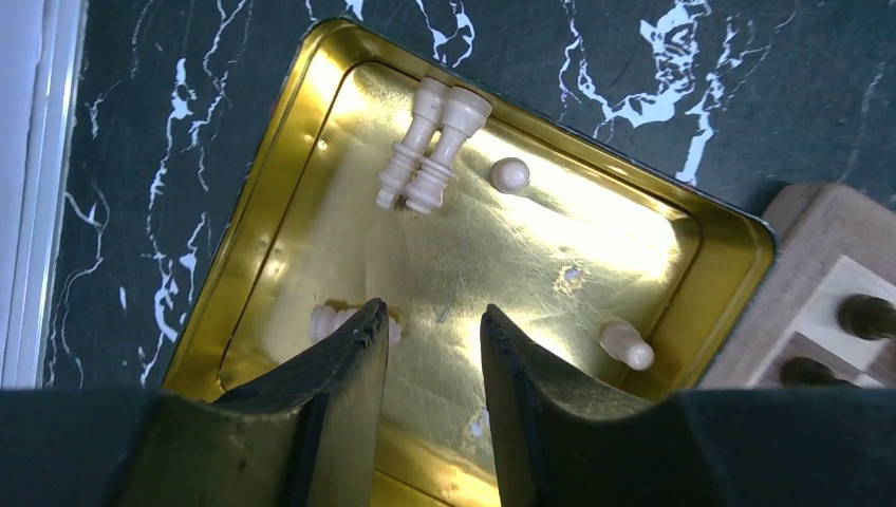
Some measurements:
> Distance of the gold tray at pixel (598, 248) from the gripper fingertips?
0.087m
